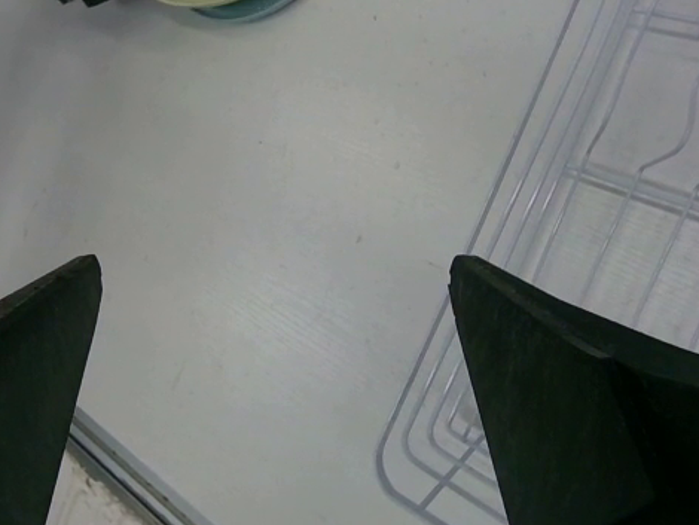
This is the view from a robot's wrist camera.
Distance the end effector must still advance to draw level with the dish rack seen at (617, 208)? Approximately 15.3 cm
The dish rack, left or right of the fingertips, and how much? Right by 22.3 cm
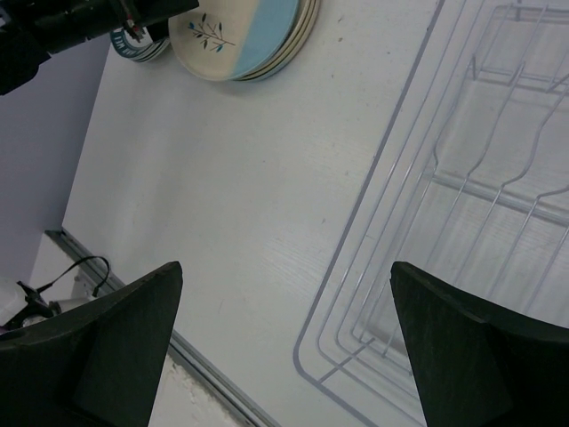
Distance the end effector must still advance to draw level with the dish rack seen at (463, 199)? Approximately 16.2 cm
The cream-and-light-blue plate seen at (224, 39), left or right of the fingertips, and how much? Left by 8.6 cm
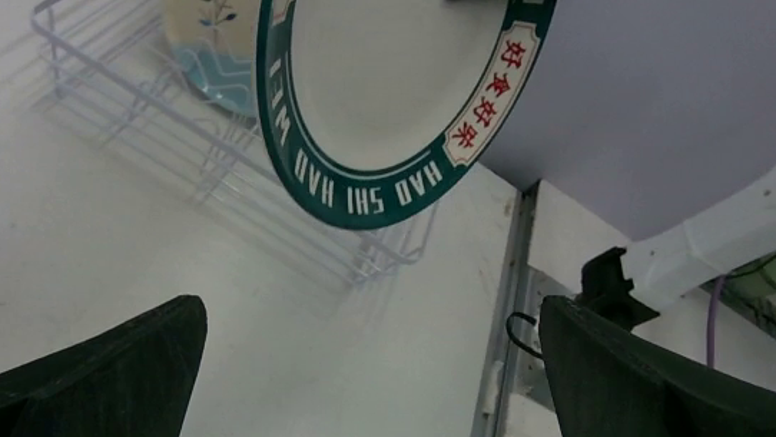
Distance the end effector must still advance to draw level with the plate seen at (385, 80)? Approximately 14.4 cm
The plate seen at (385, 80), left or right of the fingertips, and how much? Right by 0.3 cm
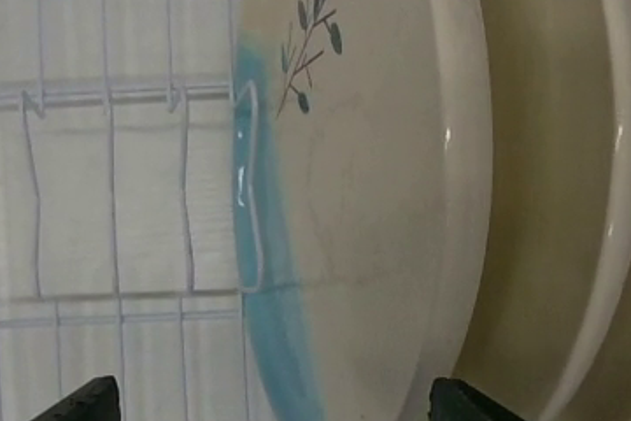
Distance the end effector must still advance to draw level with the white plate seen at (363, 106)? Approximately 8.5 cm
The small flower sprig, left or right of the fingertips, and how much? Right by 0.9 cm
